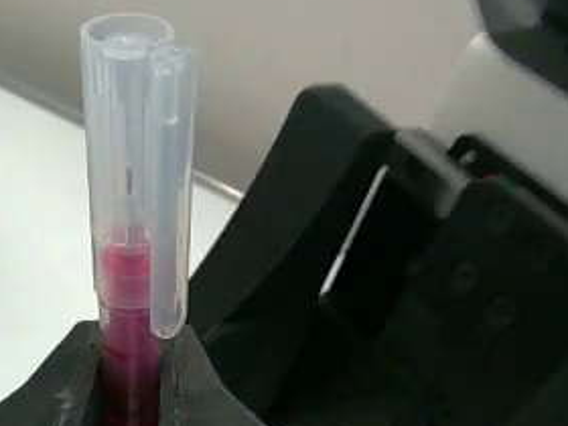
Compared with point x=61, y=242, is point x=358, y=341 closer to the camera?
yes
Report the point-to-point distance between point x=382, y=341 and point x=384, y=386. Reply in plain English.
Best guess: 1.0 cm.
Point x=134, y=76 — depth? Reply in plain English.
It's about 8.9 cm away.
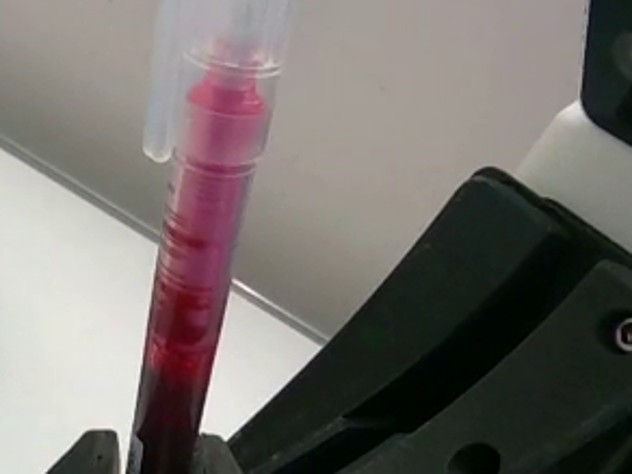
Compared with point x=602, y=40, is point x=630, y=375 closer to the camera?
yes
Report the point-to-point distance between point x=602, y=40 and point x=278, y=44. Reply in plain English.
Best guess: 9.9 cm.
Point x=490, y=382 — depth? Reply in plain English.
It's about 15.2 cm away.
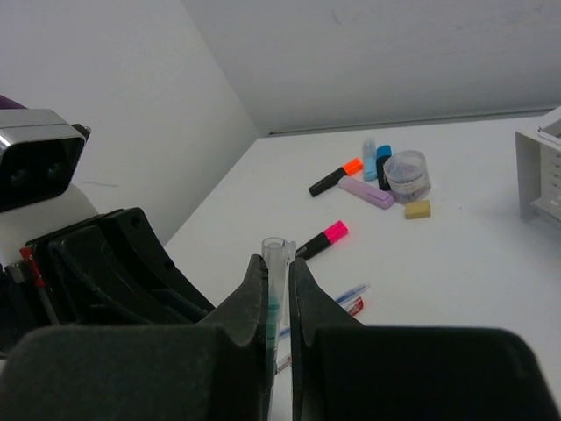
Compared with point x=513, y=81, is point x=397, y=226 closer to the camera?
yes
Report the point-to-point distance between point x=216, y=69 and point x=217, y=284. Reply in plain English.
Best guess: 60.3 cm.
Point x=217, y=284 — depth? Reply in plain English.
It's about 57.7 cm away.
